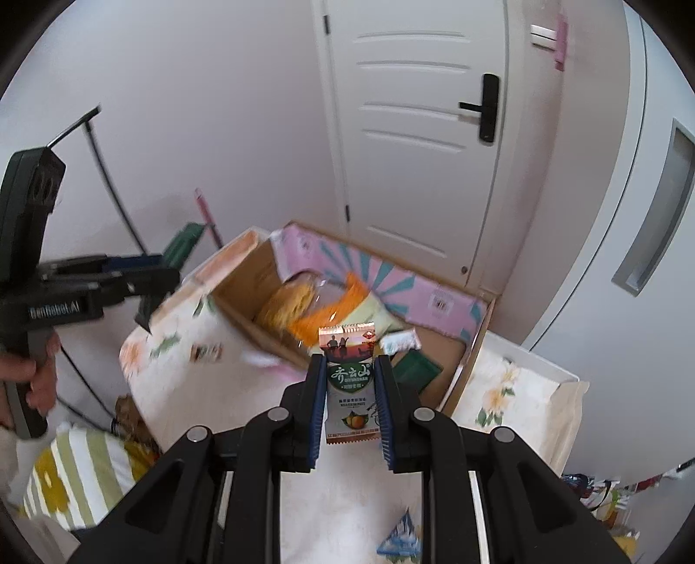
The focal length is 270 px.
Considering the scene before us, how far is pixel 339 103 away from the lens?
3.258ft

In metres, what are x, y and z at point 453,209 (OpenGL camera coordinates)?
(0.465, 0.384, -1.071)

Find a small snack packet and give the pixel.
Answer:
(206, 352)

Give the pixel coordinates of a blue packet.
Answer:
(402, 536)

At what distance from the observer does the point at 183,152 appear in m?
0.659

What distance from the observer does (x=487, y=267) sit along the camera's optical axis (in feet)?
3.814

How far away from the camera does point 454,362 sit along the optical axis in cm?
31.7

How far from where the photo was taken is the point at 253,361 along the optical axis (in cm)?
35.6

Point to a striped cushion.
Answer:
[74, 473]

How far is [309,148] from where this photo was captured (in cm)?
110.0

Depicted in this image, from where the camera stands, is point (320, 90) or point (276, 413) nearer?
point (276, 413)

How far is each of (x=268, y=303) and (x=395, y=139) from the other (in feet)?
3.189

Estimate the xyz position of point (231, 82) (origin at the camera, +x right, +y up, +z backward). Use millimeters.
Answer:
(-409, 752, -639)

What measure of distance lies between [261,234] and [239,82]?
69.2 centimetres

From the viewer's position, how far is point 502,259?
42.52 inches

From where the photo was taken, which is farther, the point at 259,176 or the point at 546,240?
the point at 259,176

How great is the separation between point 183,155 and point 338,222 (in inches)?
39.67

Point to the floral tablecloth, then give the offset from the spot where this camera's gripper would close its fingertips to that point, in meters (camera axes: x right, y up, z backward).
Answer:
(183, 347), offset (-0.277, -0.050, -0.248)

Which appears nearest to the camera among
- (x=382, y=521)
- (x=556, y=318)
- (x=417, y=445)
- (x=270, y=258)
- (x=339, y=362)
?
(x=417, y=445)

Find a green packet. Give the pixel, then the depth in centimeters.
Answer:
(417, 369), 30.9 centimeters

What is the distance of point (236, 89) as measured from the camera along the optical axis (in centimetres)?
67.4

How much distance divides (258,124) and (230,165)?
0.661 feet
